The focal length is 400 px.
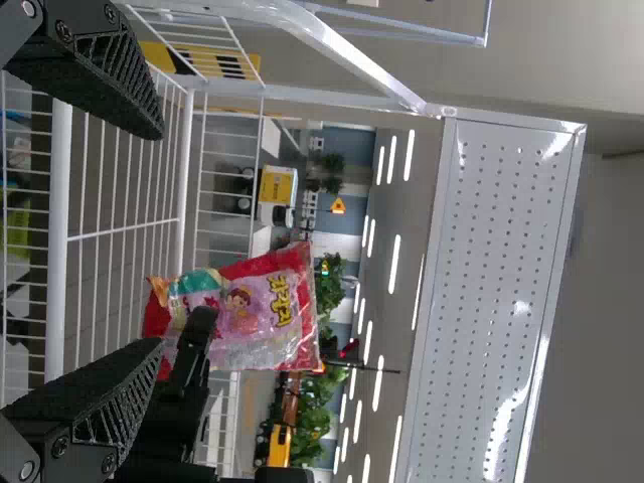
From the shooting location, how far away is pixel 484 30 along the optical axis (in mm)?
1259

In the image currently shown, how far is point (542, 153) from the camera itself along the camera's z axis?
1.740ft

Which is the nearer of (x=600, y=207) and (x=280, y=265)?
(x=280, y=265)

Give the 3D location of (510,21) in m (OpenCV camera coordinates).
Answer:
(0.701, -0.801, 1.449)

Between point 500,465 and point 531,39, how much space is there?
58.10 inches

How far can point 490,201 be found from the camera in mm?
537

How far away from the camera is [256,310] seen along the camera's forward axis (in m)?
0.483

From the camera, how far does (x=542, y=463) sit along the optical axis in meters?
2.543

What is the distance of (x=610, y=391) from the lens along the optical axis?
2.037 meters

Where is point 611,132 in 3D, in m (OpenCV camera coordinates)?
(1.289, -0.468, 1.738)

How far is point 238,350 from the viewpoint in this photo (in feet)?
1.578

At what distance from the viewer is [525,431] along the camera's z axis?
1.890ft

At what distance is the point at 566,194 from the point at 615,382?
2053mm

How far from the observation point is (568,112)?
153.2 centimetres

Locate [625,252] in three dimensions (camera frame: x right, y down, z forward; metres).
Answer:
(1.575, 0.075, 2.025)

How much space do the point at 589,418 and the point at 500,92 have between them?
188.8 centimetres

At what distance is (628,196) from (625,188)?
0.049 meters

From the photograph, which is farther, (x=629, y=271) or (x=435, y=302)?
(x=629, y=271)

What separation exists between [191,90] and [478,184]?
402mm

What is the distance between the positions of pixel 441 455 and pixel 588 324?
7.079 ft

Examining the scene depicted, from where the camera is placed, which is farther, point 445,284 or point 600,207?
point 600,207
